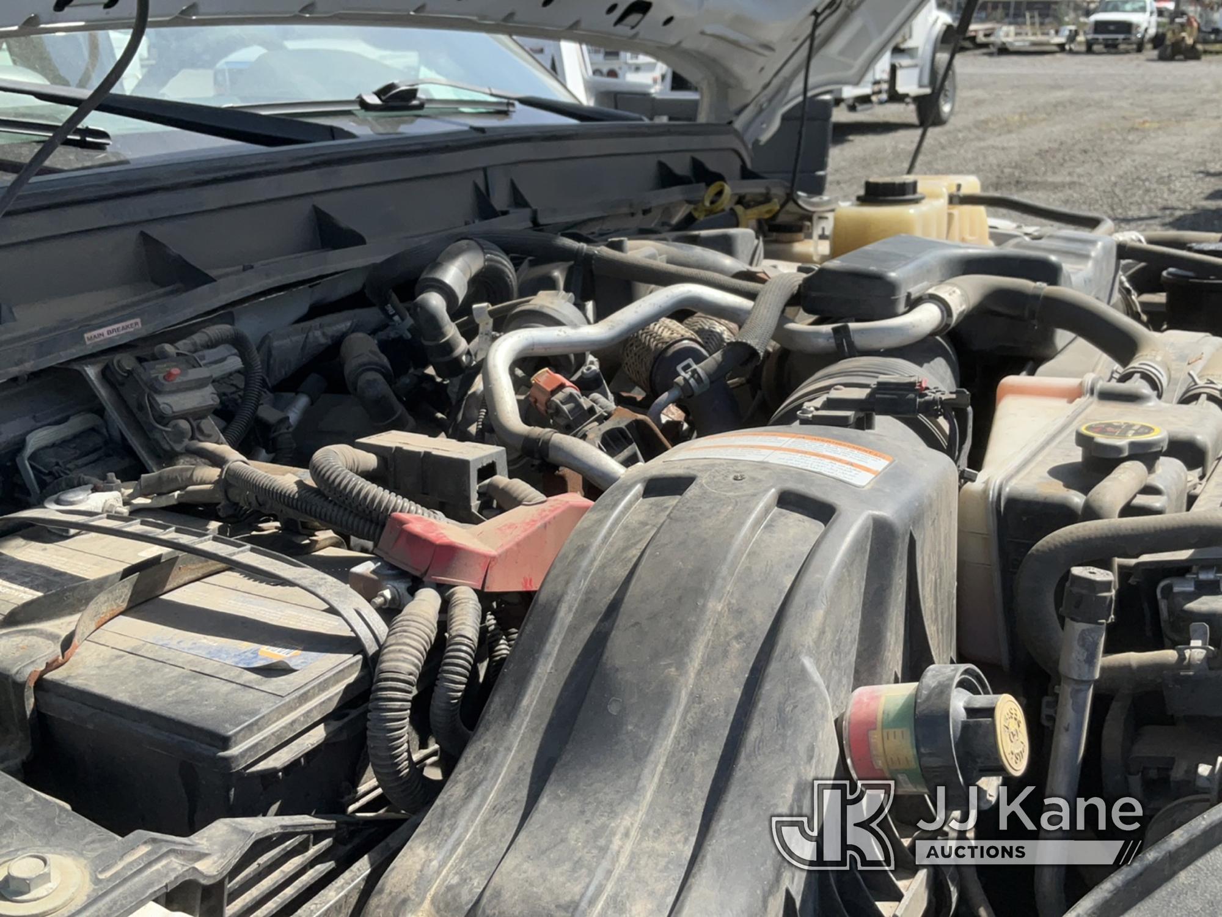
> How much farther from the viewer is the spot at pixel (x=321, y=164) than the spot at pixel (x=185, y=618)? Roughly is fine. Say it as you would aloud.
forty-nine centimetres
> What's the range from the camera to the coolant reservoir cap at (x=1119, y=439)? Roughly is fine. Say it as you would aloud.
one hundred twenty-seven centimetres
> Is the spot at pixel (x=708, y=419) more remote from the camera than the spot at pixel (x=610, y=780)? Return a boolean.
true
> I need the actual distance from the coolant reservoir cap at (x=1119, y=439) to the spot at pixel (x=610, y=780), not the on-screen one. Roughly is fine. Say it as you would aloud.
forty-six centimetres
